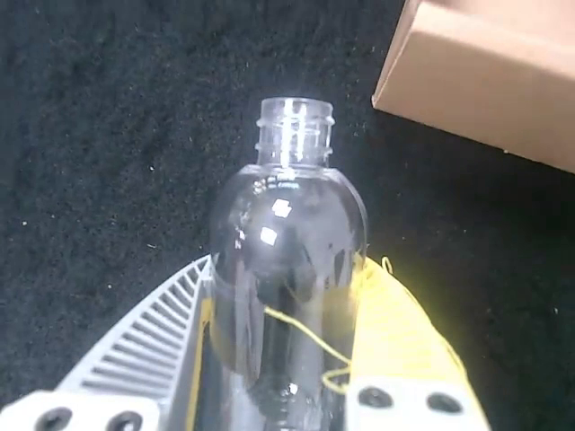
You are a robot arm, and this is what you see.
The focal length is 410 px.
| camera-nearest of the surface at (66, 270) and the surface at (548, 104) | the surface at (548, 104) |
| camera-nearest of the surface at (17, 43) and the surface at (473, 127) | the surface at (473, 127) |
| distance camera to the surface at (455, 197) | 149 millimetres |
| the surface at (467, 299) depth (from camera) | 142 millimetres |
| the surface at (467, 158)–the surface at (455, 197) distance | 15 millimetres |
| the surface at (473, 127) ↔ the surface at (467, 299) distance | 59 millimetres |
